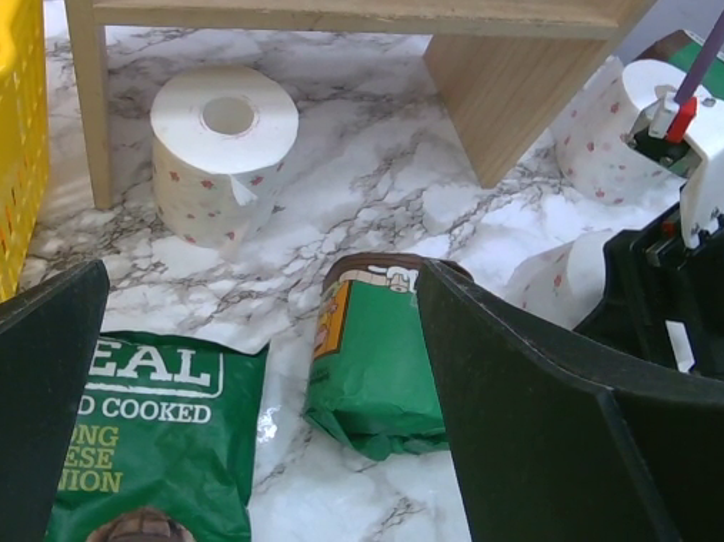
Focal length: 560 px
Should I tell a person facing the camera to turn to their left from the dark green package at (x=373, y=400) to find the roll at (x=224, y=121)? no
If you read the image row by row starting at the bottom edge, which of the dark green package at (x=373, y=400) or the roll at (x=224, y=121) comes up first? the dark green package
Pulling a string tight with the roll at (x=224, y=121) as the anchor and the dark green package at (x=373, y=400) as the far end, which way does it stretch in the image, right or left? right
